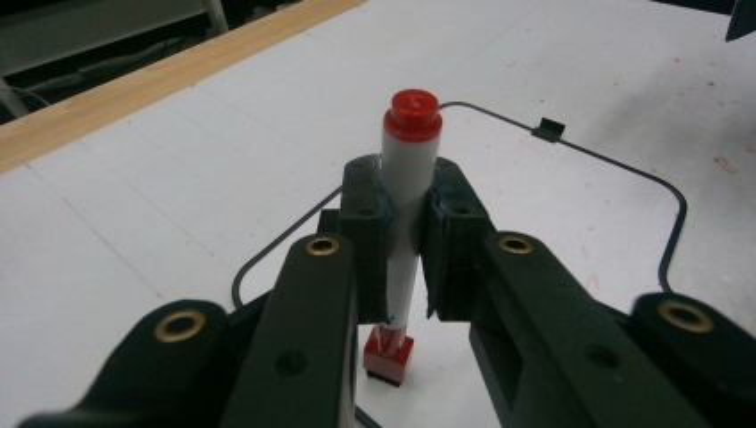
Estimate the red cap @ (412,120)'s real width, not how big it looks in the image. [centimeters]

A grasp on the red cap @ (412,120) requires a jaw opening of about 1.2 centimeters.

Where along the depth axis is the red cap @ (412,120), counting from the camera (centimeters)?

The range from the camera to the red cap @ (412,120) is 8.0 centimeters.

